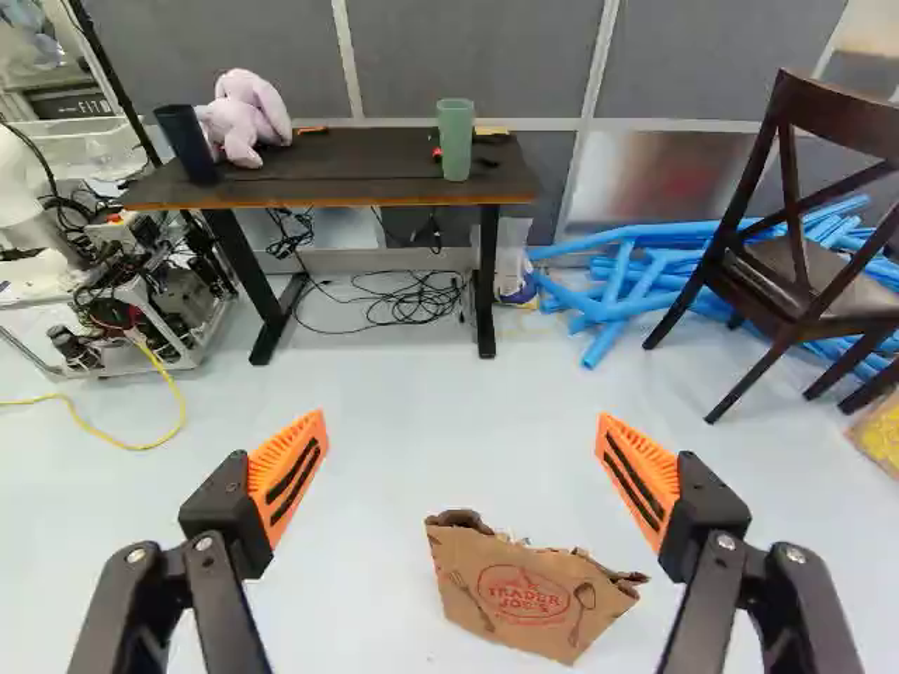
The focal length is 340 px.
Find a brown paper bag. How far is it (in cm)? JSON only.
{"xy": [531, 594], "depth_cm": 62.9}
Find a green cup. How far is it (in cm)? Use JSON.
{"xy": [455, 136], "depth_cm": 80.2}
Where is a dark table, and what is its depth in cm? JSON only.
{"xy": [351, 166], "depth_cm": 95.8}
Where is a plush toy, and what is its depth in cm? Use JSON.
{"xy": [242, 118], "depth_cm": 89.0}
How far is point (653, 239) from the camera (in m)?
1.53
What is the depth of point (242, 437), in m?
1.06
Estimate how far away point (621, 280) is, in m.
1.41
